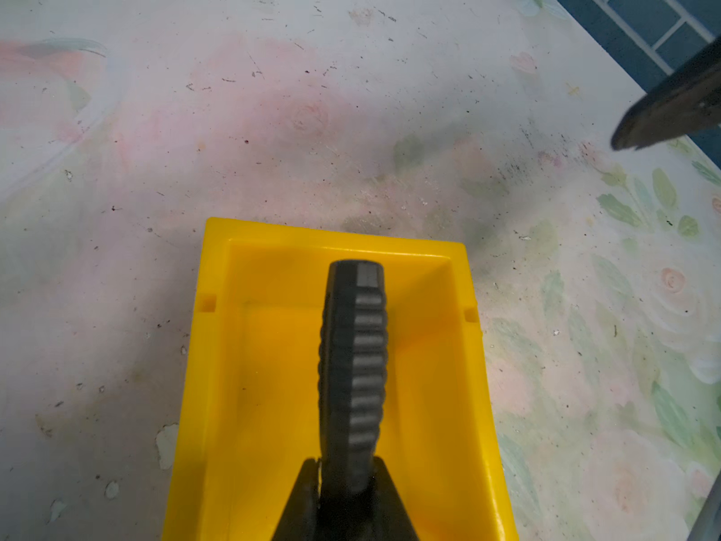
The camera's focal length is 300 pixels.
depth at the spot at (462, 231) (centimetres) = 25.8
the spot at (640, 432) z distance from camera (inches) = 9.3
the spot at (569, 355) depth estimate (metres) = 0.243
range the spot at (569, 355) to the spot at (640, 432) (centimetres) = 7.2
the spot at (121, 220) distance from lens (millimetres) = 184
